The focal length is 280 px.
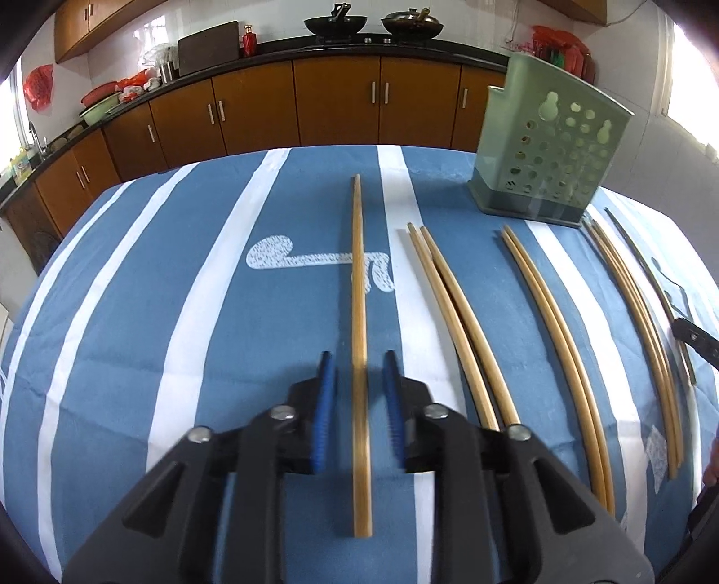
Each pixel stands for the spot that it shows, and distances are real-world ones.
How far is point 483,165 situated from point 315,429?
238 millimetres

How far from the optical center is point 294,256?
0.18 meters

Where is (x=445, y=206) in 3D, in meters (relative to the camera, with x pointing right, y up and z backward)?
(0.075, 0.074, -0.221)

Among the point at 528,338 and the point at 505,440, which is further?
the point at 528,338

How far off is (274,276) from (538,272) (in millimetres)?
181

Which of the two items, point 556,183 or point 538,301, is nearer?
point 538,301

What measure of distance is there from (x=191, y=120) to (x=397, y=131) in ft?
3.37

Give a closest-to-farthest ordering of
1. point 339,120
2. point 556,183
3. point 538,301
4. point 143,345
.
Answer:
point 143,345, point 538,301, point 556,183, point 339,120

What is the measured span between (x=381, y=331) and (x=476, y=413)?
6.5cm

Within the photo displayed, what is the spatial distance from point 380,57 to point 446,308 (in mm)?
1256

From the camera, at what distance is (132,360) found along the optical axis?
125 millimetres

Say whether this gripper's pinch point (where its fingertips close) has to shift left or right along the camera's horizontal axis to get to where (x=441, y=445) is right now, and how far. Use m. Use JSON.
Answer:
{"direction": "right", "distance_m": 0.023}

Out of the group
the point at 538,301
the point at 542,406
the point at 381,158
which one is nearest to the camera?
the point at 542,406

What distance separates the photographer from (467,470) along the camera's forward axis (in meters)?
0.05

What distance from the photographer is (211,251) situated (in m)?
0.18

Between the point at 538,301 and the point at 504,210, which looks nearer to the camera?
the point at 538,301

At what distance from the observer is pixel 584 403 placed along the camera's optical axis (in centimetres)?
10.5

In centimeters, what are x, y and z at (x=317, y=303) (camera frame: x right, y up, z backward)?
(-2.3, -0.6, -15.5)

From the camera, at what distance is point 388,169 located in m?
0.26

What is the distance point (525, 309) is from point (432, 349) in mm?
72

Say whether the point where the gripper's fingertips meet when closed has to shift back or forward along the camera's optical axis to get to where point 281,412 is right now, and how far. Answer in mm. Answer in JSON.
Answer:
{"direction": "back", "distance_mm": 54}

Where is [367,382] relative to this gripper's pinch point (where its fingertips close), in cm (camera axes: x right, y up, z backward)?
(0.5, -0.8, 0.5)

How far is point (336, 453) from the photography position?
0.343 ft

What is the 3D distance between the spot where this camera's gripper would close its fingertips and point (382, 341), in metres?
0.02

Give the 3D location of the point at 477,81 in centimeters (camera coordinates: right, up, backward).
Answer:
(57.0, 101.2, -93.3)

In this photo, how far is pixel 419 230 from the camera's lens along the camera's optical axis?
0.20 metres

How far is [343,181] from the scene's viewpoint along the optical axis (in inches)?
9.65
